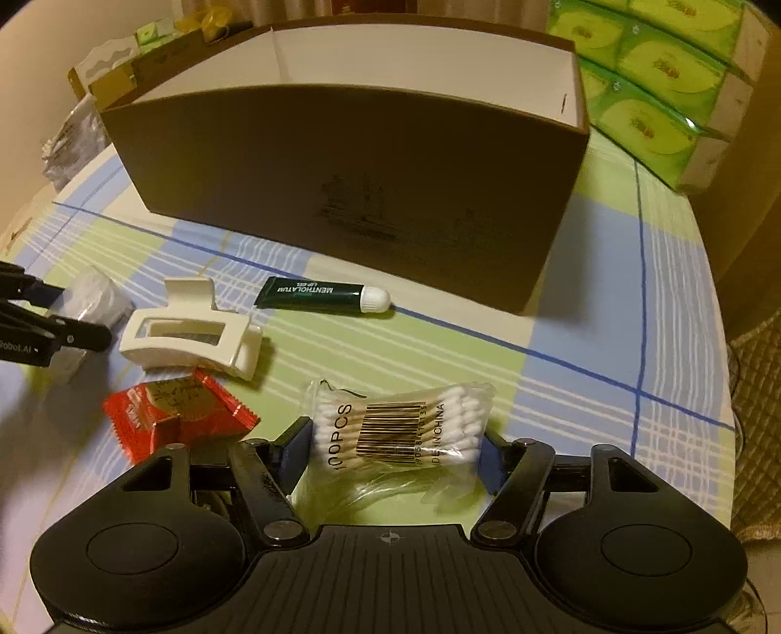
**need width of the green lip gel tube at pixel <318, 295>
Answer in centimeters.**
about 1.8 cm

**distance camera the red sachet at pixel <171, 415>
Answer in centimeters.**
about 13.6 cm

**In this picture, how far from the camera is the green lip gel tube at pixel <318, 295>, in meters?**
about 0.202 m

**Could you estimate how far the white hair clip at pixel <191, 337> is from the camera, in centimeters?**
about 18.0 cm

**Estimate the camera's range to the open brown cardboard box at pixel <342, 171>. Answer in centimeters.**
about 16.3 cm

